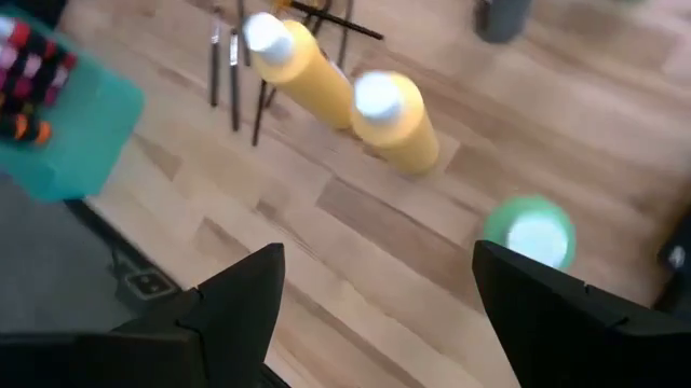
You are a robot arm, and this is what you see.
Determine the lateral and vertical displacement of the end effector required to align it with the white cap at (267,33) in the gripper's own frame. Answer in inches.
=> 2.7 left / 3.0 up
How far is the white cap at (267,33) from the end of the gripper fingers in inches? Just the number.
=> 7.5
